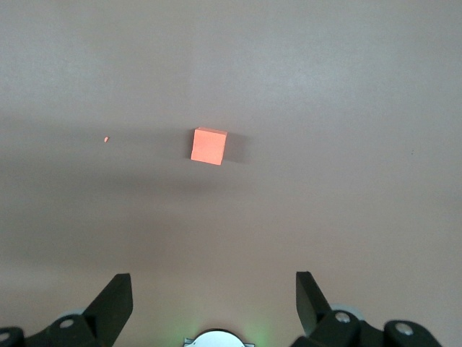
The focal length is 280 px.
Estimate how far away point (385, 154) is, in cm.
59.2
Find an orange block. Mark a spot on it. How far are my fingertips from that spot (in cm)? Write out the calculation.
Where the fingertips would meet: at (214, 276), depth: about 16.4 cm
Orange block: at (209, 140), depth: about 54.0 cm
Ahead = object depth - fingertip depth = 54.0 - 16.4 = 37.6 cm
Right of the fingertips: about -3.4 cm
Down from the fingertips: about -12.5 cm
Total distance = sqrt(ahead^2 + right^2 + down^2) = sqrt(37.6^2 + (-3.4)^2 + (-12.5)^2) = 39.8 cm
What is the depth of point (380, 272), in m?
0.664
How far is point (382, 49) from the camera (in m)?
0.540
